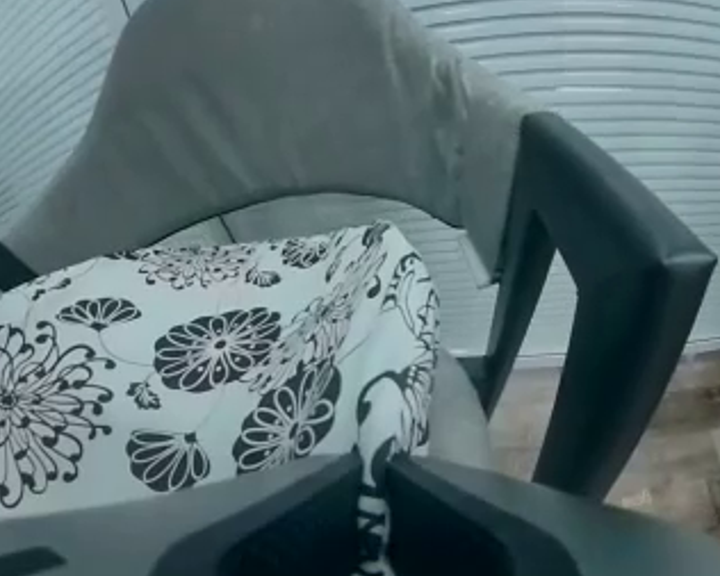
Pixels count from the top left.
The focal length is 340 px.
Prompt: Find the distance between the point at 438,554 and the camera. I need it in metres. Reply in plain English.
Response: 0.072 m from the camera.

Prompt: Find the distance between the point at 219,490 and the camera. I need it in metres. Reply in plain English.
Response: 0.074 m from the camera.

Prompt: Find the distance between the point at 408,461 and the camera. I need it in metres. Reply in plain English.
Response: 0.095 m from the camera.

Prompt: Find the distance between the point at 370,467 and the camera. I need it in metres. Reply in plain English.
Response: 0.098 m from the camera.

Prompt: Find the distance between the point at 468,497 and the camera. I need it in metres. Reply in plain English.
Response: 0.071 m from the camera.

